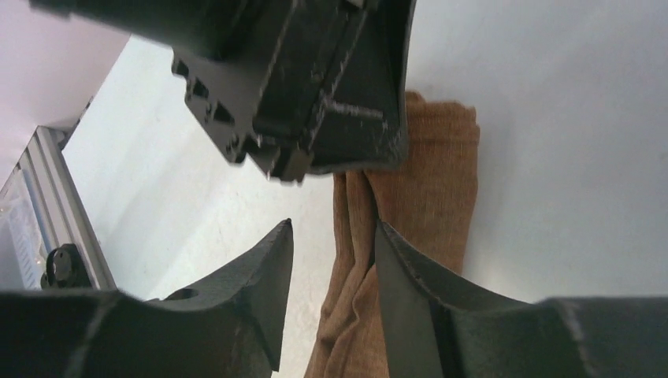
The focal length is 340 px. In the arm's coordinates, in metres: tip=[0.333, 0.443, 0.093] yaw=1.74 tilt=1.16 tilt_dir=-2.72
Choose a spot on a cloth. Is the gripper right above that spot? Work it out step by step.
Cloth: at (421, 196)
Going straight down, the gripper lands at: (361, 231)
Gap right in the image ≈ 0.028 m
Gap up in the image ≈ 0.019 m
Image right, in the arm's axes = (cos(yaw), sin(yaw)) = (cos(1.74), sin(1.74)) = (-0.168, 0.986)
Image up, in the arm's axes = (-sin(yaw), cos(yaw)) = (-0.986, -0.168)
Move = gap right × image right + gap up × image up = 0.028 × (-0.168, 0.986) + 0.019 × (-0.986, -0.168) = (-0.023, 0.024) m
Goal = tip + move = (0.333, 0.443) + (-0.023, 0.024) = (0.310, 0.467) m
Length of the move = √((-0.023)² + 0.024²) = 0.033 m
Lined up (within 0.02 m)? 0.033 ≥ 0.02, so no
